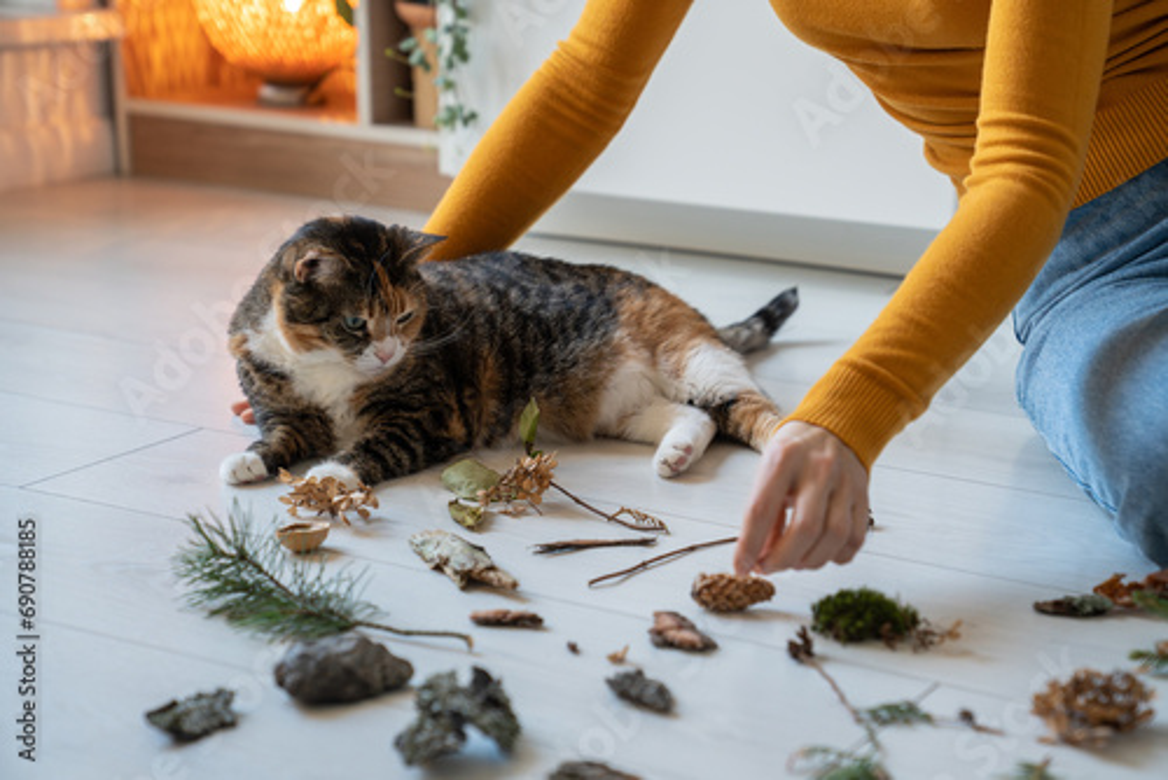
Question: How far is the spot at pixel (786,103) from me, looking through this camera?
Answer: ~88.2 inches

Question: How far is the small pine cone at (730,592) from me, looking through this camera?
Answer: ~52.5 inches

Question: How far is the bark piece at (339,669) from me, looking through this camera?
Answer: ~47.7 inches

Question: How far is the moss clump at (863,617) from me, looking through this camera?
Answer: ~51.1 inches

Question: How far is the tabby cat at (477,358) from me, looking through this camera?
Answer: ~65.9 inches

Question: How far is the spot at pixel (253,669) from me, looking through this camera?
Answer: ~49.2 inches

